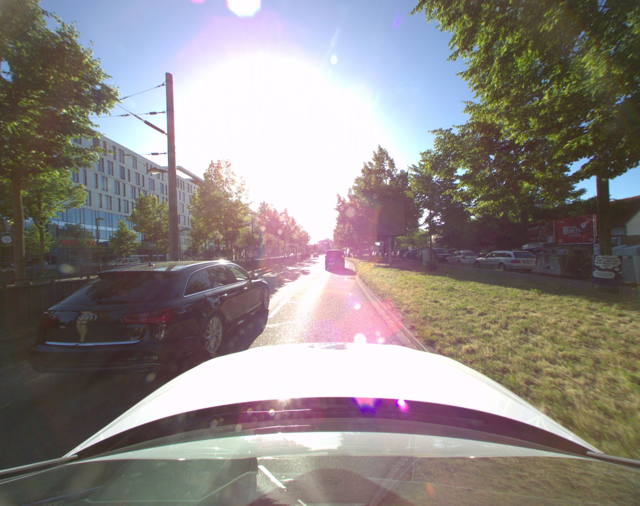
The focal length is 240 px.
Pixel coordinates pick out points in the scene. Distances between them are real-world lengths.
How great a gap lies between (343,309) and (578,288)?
23.8 feet

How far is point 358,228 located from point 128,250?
33381 mm

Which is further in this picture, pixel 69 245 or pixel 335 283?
pixel 69 245

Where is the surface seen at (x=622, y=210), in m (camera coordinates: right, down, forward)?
(27.74, -3.79, 22.31)

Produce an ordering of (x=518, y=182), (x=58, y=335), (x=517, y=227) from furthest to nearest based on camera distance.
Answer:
1. (x=517, y=227)
2. (x=518, y=182)
3. (x=58, y=335)

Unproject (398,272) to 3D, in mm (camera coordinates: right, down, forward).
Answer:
(4539, 1273, 14633)

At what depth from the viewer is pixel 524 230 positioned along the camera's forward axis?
31.3 m

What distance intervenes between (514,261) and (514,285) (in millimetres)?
9199

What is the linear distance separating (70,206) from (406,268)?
2231cm

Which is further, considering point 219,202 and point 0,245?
point 0,245

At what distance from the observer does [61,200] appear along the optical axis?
15.4 metres

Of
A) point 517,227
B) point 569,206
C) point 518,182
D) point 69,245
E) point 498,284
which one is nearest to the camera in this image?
point 518,182

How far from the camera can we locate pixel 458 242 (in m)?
46.3

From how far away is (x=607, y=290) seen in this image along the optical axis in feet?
22.2

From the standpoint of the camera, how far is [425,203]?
14.5 metres

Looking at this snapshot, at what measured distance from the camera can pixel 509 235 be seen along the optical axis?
34999mm

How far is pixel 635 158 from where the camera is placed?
15.1 ft

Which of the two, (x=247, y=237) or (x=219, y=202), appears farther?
(x=247, y=237)

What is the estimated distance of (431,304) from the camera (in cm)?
601

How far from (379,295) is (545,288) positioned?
523cm

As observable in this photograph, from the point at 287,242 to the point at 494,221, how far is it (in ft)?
93.6

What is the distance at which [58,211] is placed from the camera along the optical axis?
15.2 meters

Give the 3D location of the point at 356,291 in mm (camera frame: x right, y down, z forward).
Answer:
(1314, 1610, 9833)
